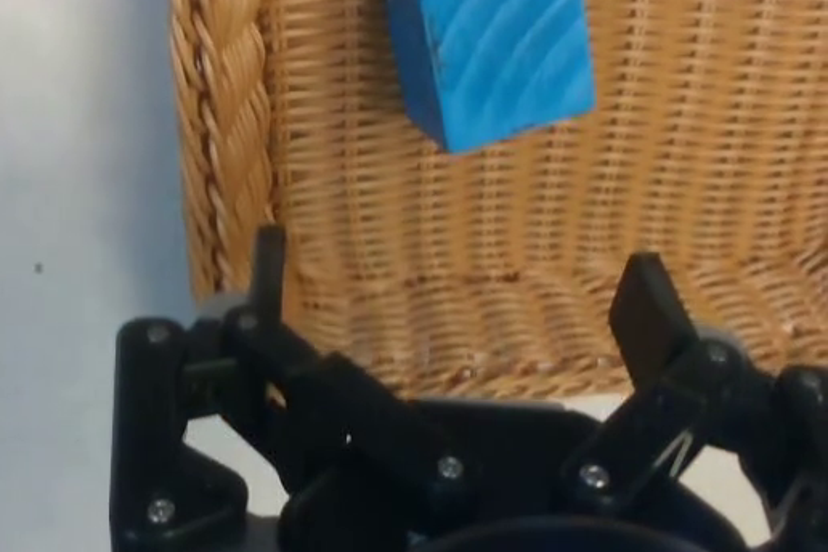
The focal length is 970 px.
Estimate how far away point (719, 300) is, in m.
0.408
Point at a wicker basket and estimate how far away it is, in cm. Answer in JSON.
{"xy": [223, 148], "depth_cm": 30.7}
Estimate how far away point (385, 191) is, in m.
0.373
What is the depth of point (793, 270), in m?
0.417
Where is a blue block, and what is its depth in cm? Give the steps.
Location: (493, 61)
Edges: (398, 71), (592, 71)
Size in the image = 592 − 398 = 194 px
Physical size ≈ 6.3 cm
Distance from the camera = focal length × physical size ÷ size in the image = 970 × 6.3 ÷ 194 = 31.5 cm
